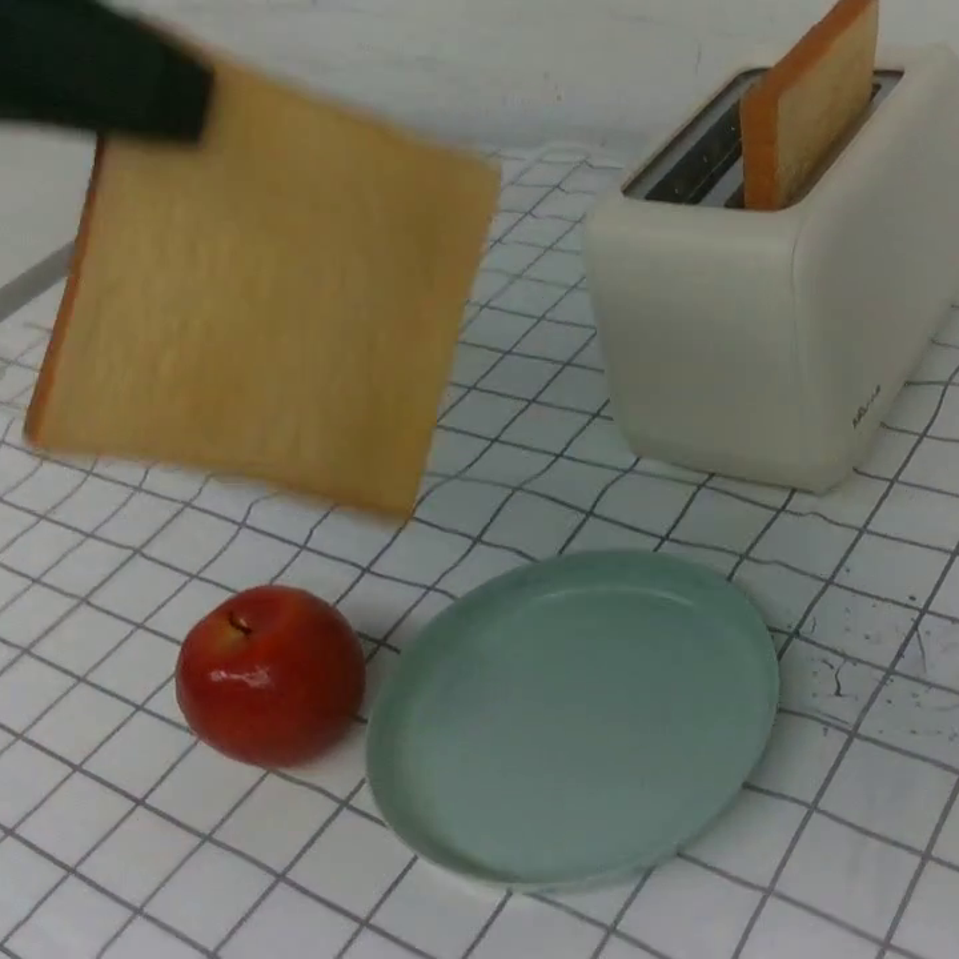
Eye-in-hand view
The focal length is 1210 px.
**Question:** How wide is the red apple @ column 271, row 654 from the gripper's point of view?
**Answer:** 8.0 cm

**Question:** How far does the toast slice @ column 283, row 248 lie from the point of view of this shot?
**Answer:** 36.6 cm

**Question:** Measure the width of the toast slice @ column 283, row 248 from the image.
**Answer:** 11.4 cm

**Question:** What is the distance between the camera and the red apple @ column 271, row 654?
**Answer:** 53.2 cm

